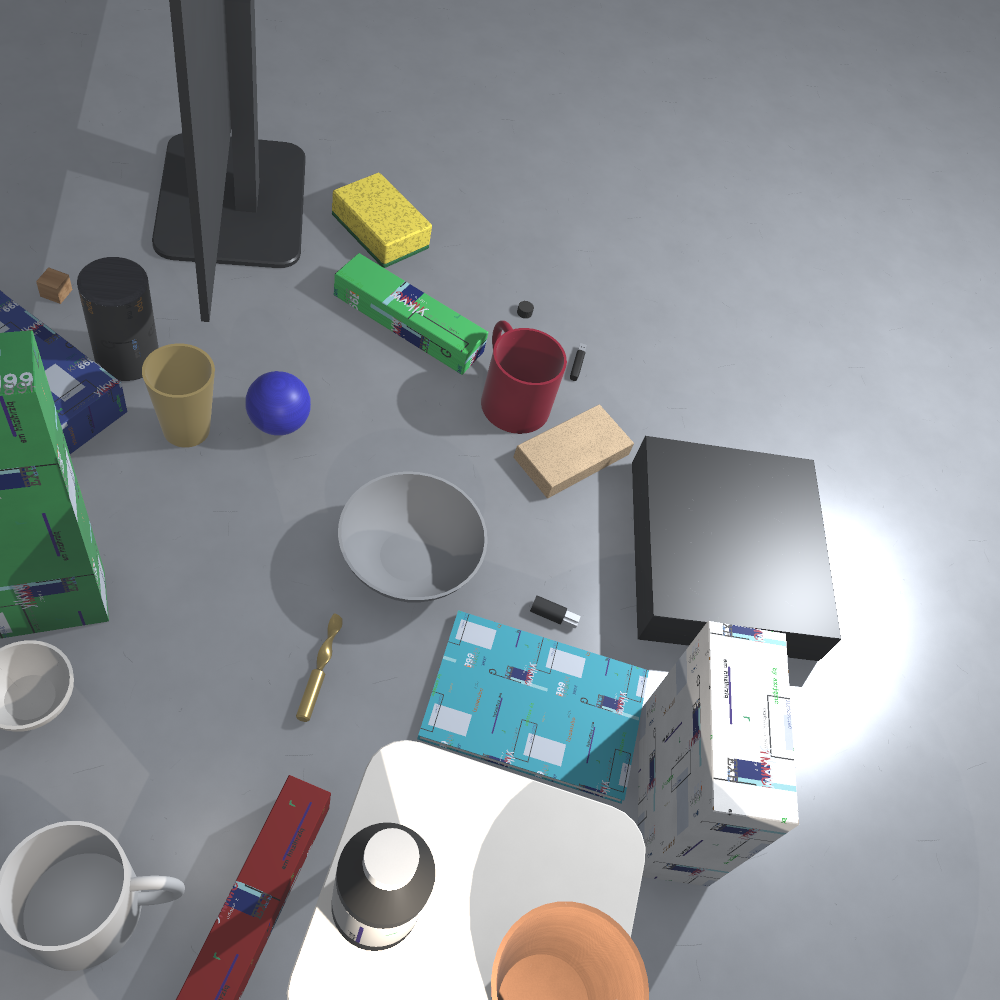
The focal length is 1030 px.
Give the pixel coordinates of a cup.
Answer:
[181,378]

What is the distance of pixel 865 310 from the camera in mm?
1355

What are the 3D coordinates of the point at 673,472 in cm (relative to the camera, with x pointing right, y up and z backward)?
(18.3, 2.9, -108.2)

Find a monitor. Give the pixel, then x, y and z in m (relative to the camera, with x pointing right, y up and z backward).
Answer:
(207, 128), at (-0.263, 0.334, -0.925)

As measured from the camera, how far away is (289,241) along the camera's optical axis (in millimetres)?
1228

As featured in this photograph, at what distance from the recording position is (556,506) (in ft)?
3.602

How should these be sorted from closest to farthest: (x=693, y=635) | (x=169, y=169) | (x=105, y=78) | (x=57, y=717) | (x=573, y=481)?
(x=57, y=717) < (x=693, y=635) < (x=573, y=481) < (x=169, y=169) < (x=105, y=78)

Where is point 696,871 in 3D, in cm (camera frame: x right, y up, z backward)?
(16.6, -31.4, -86.8)

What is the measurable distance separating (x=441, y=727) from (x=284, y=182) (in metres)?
0.730

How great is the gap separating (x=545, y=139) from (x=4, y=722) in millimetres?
1016

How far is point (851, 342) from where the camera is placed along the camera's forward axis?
4.319 feet

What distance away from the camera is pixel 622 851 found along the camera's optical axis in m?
0.701

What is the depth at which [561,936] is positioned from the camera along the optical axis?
0.630 metres

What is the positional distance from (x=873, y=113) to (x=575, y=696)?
1140 millimetres

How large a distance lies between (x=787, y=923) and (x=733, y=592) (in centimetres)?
30.3

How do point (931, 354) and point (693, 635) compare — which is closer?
point (693, 635)

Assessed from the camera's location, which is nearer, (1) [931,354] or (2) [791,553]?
(2) [791,553]

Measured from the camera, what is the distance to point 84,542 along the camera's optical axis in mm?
828

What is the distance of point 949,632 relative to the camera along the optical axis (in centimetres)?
109.7
